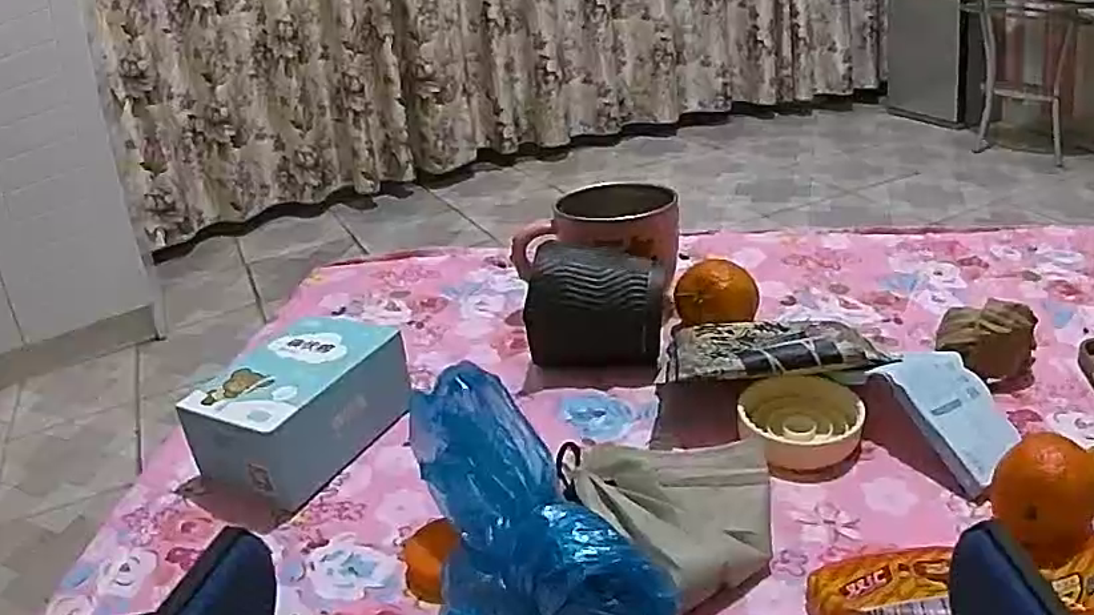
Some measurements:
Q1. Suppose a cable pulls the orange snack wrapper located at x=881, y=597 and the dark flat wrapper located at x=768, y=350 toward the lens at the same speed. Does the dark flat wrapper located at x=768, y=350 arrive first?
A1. no

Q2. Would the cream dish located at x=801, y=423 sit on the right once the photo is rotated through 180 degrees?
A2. no

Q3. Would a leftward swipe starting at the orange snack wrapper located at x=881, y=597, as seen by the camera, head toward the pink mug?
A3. yes

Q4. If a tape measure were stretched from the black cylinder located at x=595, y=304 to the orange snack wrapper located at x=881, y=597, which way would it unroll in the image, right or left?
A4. right

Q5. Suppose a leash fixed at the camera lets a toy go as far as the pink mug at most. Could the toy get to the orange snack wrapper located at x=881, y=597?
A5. yes

